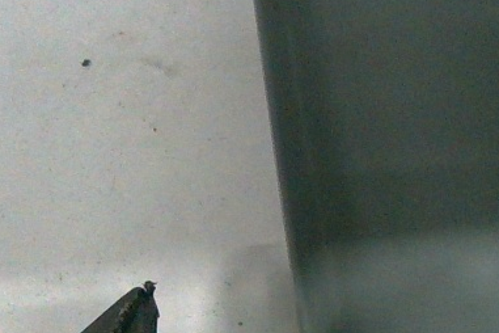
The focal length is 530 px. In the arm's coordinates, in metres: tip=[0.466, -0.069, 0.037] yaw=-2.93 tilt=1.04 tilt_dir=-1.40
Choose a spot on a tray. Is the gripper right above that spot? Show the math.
Tray: at (494, 92)
Where the gripper would land: (352, 321)
Offset right in the image ~ 0.045 m
Offset up in the image ~ 0.067 m
Image right, in the arm's axes = (cos(yaw), sin(yaw)) = (cos(-2.93), sin(-2.93)) = (-0.978, -0.210)
Image up, in the arm's axes = (-sin(yaw), cos(yaw)) = (0.210, -0.978)
Move = offset right * image right + offset up * image up = 0.045 * (-0.978, -0.210) + 0.067 * (0.210, -0.978) = (-0.030, -0.075) m
Target = tip + move = (0.466, -0.069) + (-0.030, -0.075) = (0.436, -0.144) m
Distance to move = sqrt((-0.030)**2 + (-0.075)**2) = 0.081 m
Lined up (within 0.02 m)? 0.081 >= 0.02, so no
